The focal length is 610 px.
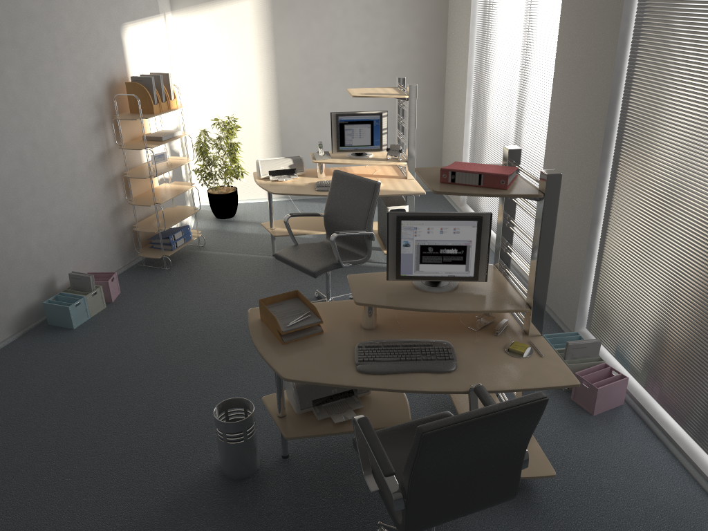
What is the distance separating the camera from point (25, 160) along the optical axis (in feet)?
14.7

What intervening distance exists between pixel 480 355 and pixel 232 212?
177 inches

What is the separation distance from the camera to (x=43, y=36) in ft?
14.8

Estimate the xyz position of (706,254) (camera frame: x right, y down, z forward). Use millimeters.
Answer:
(1774, -57, 3087)

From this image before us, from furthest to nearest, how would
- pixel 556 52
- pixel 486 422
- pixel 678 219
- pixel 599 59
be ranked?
pixel 556 52, pixel 599 59, pixel 678 219, pixel 486 422

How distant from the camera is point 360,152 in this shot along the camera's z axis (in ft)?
18.7

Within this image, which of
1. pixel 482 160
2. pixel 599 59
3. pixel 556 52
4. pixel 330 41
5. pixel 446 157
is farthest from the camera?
pixel 446 157

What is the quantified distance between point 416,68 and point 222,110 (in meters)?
2.26

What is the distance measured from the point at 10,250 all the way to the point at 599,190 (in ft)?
13.6

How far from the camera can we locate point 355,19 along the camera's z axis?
6.72m

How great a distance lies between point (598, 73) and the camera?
151 inches

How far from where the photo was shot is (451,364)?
2820mm

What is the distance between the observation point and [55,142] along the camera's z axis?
4729 mm

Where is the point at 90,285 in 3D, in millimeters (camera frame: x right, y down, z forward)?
(-2075, 160, 4824)

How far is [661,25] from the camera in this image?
3.30 meters

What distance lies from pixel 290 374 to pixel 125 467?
48.0 inches

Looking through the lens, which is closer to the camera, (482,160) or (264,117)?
(482,160)

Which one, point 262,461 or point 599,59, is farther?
point 599,59

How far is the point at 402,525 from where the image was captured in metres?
2.27

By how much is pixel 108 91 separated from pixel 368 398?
11.8 ft

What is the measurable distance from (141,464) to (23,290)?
205 cm

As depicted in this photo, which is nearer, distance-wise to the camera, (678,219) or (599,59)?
(678,219)

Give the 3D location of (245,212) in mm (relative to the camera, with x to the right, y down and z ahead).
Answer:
(-1243, -607, 7041)
